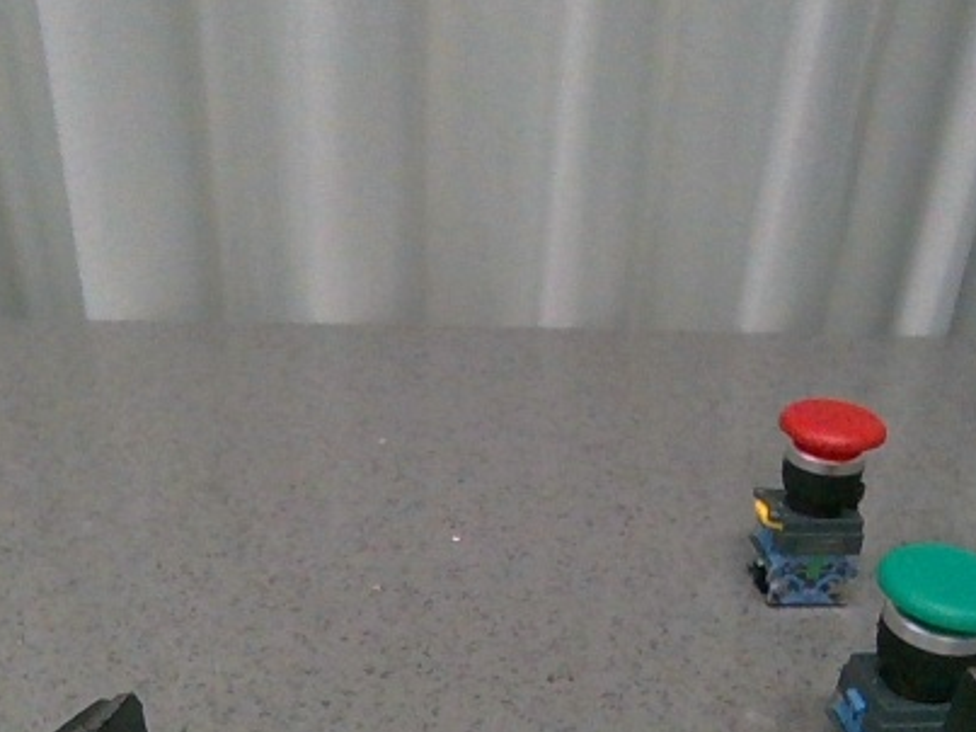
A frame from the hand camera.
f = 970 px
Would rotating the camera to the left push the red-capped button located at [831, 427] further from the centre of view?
Yes.

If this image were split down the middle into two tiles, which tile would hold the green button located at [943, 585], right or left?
Right.

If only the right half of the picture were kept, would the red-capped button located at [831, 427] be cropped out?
No.

